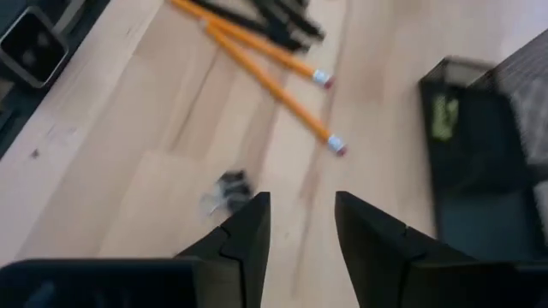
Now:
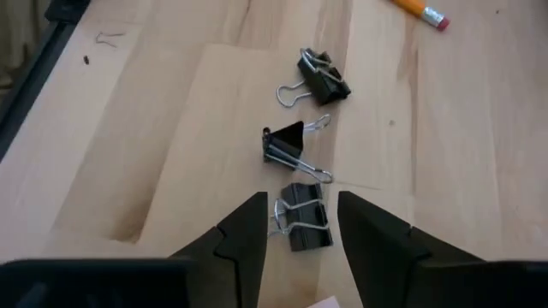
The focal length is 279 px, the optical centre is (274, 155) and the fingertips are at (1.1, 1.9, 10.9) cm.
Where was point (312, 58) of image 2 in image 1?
[230, 179]
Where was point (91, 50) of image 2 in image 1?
[41, 144]
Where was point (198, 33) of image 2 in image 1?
[140, 139]
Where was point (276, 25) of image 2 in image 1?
[207, 139]
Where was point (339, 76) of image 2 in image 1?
[251, 193]
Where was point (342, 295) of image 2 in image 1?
out of view
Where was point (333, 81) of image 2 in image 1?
[245, 198]
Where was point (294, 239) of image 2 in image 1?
out of view
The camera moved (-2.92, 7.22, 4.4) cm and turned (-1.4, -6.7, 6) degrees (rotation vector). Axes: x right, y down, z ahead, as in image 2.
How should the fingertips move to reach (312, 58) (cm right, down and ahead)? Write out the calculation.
Match in image 1: (230, 179)
Lens distortion: small
Corrected for the turn = (230, 179) rotated by (1.4, 6.7, -6) degrees = (265, 175)
Shift in y = 175 − 58 = 117 px
Pixels from centre = 175 − 155 = 20 px
Depth = (focal length × move down − pixels from centre × move ahead) / shift = (279 × 7.22 − 20 × 4.4) / 117 = (2014.38 − 88) / 117 = 1926.38 / 117 = 16.5 cm
Right of the camera = (x − centre x) × depth / focal length = (312 − 274) × 16.5 / 279 = 2.2 cm
Down from the camera = (y − centre y) × depth / focal length = (58 − 155) × 16.5 / 279 = -5.7 cm
Offset = (right, down, depth) − fingertips = (2.2, -5.7, 16.5) − (1.1, 1.9, 10.9) = (1.1, -7.6, 5.6) cm
If I closed now, would that point be between the fingertips? no
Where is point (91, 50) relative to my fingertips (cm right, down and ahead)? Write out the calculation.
Match in image 1: (41, 144)
Lens distortion: small
Corrected for the turn = (41, 144) rotated by (1.4, 6.7, -6) degrees = (91, 159)
Shift in y = 159 − 50 = 109 px
Pixels from centre = 159 − 155 = 4 px
Depth = (focal length × move down − pixels from centre × move ahead) / shift = (279 × 7.22 − 4 × 4.4) / 109 = (2014.38 − 17.6) / 109 = 1996.78 / 109 = 18.3 cm
Right of the camera ≈ -12.2 cm
Down from the camera ≈ -7.0 cm
Offset = (right, down, depth) − fingertips = (-12.2, -7.0, 18.3) − (1.1, 1.9, 10.9) = (-13.3, -8.9, 7.4) cm
If I closed now, would that point be between the fingertips? no
